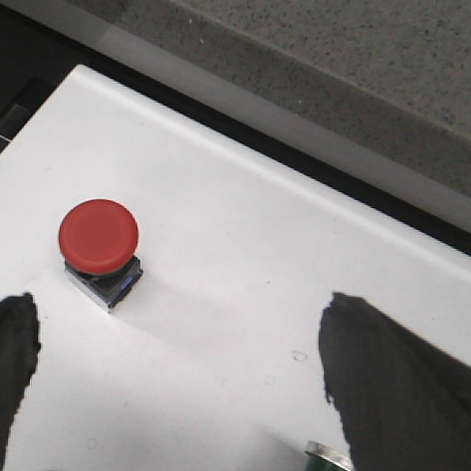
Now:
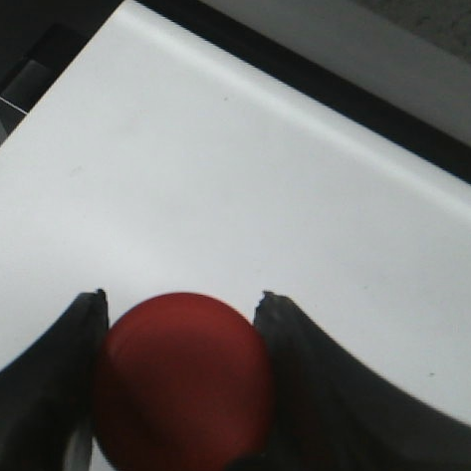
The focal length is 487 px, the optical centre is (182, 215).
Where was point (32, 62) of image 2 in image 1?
[16, 105]
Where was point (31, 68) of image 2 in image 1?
[15, 109]
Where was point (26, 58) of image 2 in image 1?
[12, 102]
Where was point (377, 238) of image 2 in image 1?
[236, 208]
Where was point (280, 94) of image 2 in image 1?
[177, 121]
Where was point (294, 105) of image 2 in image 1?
[186, 128]
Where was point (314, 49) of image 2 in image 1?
[195, 93]
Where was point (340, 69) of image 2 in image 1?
[212, 105]
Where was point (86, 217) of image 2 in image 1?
[52, 200]
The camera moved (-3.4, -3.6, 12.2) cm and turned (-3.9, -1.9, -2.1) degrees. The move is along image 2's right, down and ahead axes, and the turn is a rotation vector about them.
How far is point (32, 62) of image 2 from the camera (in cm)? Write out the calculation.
Same point in image 1: (16, 105)
Lens distortion: small
With the camera's turn undone = (16, 105) rotated by (3.9, 1.9, 2.1) degrees = (36, 65)
Parallax in x = 36 - 32 = 4 px, too small to triangulate
Depth ≈ 36.1 cm
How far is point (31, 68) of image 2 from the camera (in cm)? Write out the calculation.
Same point in image 1: (15, 109)
Lens distortion: small
With the camera's turn undone = (15, 109) rotated by (3.9, 1.9, 2.1) degrees = (35, 69)
Parallax in x = 35 - 31 = 4 px, too small to triangulate
Depth ≈ 36.1 cm
